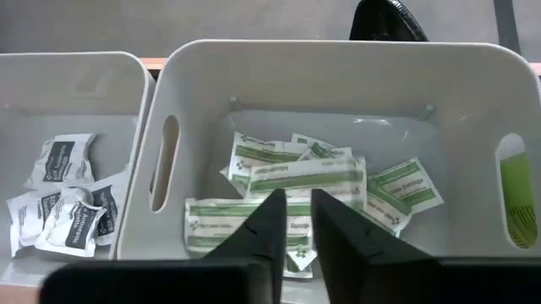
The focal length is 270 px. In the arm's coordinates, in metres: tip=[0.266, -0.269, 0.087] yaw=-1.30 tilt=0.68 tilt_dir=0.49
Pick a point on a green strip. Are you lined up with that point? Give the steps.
Green strip: at (390, 177)
Where the gripper would land if lowered vertically: (312, 214)
Offset right in the image ≈ 0.055 m
Offset up in the image ≈ 0.025 m
Image right, in the arm's axes = (cos(yaw), sin(yaw)) = (cos(-1.30), sin(-1.30)) = (0.267, -0.964)
Image up, in the arm's axes = (-sin(yaw), cos(yaw)) = (0.964, 0.267)
Move = offset right × image right + offset up × image up = 0.055 × (0.267, -0.964) + 0.025 × (0.964, 0.267) = (0.039, -0.046) m
Target = tip + move = (0.266, -0.269) + (0.039, -0.046) = (0.305, -0.315) m
Distance to move = √(0.039² + (-0.046)²) = 0.060 m
Lined up (within 0.02 m)? 0.060 ≥ 0.02, so no
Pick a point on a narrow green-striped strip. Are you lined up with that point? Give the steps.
Narrow green-striped strip: at (313, 181)
Where the gripper would land if lowered vertically: (312, 214)
Offset right in the image ≈ 0.002 m
Offset up in the image ≈ 0.021 m
Image right, in the arm's axes = (cos(yaw), sin(yaw)) = (cos(-1.30), sin(-1.30)) = (0.267, -0.964)
Image up, in the arm's axes = (-sin(yaw), cos(yaw)) = (0.964, 0.267)
Move = offset right × image right + offset up × image up = 0.002 × (0.267, -0.964) + 0.021 × (0.964, 0.267) = (0.021, 0.004) m
Target = tip + move = (0.266, -0.269) + (0.021, 0.004) = (0.287, -0.265) m
Distance to move = √(0.021² + 0.004²) = 0.021 m
Lined up (within 0.02 m)? 0.021 ≥ 0.02, so no
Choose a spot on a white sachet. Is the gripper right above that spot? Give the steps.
White sachet: at (62, 170)
Where the gripper would land if lowered vertically: (312, 214)
Offset right in the image ≈ -0.208 m
Offset up in the image ≈ 0.037 m
Image right, in the arm's axes = (cos(yaw), sin(yaw)) = (cos(-1.30), sin(-1.30)) = (0.267, -0.964)
Image up, in the arm's axes = (-sin(yaw), cos(yaw)) = (0.964, 0.267)
Move = offset right × image right + offset up × image up = -0.208 × (0.267, -0.964) + 0.037 × (0.964, 0.267) = (-0.020, 0.210) m
Target = tip + move = (0.266, -0.269) + (-0.020, 0.210) = (0.246, -0.059) m
Distance to move = √((-0.020)² + 0.210²) = 0.211 m
Lined up (within 0.02 m)? 0.211 ≥ 0.02, so no
